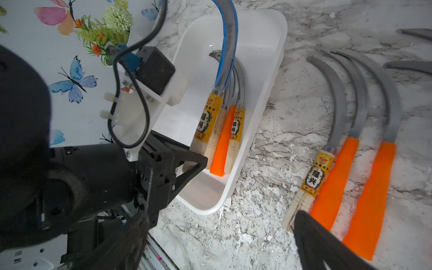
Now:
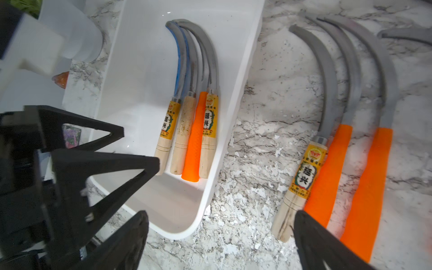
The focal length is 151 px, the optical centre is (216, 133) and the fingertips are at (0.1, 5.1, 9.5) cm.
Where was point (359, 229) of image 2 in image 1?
[362, 230]
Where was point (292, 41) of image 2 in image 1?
[308, 68]
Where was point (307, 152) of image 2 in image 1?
[316, 158]
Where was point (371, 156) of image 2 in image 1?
[375, 166]
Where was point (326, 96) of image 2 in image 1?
[336, 114]
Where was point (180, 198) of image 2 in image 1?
[206, 189]
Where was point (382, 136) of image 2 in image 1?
[386, 150]
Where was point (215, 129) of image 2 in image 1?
[240, 135]
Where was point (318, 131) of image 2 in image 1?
[328, 142]
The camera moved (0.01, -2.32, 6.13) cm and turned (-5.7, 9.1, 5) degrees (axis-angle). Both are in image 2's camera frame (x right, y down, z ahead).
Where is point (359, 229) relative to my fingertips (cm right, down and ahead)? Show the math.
Match in image 1: (362, 230)
Lens distortion: small
Without the rotation = (362, 230) rotated by (5.7, -9.1, -5) degrees = (322, 190)
Shift in y = 190 - 229 = -39 px
Pixels from centre = 190 - 133 = 57 px
Depth = (focal length · move down - pixels from centre · move ahead) / shift = (151 · (-2.32) - 57 · 6.13) / (-39) = (-350.32 - 349.41) / (-39) = -699.73 / (-39) = 17.9 cm
Right of the camera ≈ 17.0 cm
Down from the camera ≈ 10.6 cm
Offset = (right, down, depth) - fingertips = (17.0, 10.6, 17.9) - (0.1, 5.1, 9.5) = (16.9, 5.5, 8.4) cm
Between the fingers? no
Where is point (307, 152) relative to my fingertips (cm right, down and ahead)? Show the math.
Match in image 1: (316, 158)
Lens distortion: small
Without the rotation = (316, 158) rotated by (5.7, -9.1, -5) degrees = (285, 134)
Shift in x = 285 - 307 = -22 px
Pixels from centre = 285 - 216 = 69 px
Depth = (focal length · move right - pixels from centre · move ahead) / shift = (151 · 0.01 - 69 · 6.13) / (-22) = (1.51 - 422.97) / (-22) = -421.46 / (-22) = 19.2 cm
Right of the camera ≈ 11.5 cm
Down from the camera ≈ 2.1 cm
Offset = (right, down, depth) - fingertips = (11.5, 2.1, 19.2) - (0.1, 5.1, 9.5) = (11.4, -3.0, 9.7) cm
Between the fingers? no
